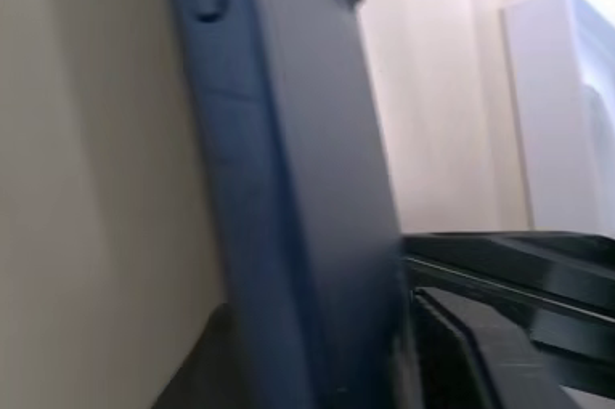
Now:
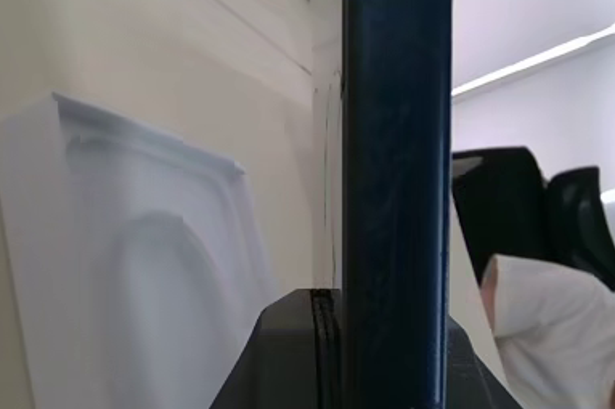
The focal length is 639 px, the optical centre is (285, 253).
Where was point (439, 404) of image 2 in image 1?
on the gripper
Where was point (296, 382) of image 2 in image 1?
on the gripper
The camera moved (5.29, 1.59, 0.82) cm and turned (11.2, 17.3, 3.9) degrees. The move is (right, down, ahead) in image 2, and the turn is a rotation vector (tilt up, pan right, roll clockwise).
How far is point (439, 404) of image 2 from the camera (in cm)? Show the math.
Match in image 1: it moves with the camera, so can't triangulate
Depth by eye ≈ 5.8 cm
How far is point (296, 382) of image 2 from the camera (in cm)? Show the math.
Match in image 1: it moves with the camera, so can't triangulate
Depth by eye ≈ 6.9 cm
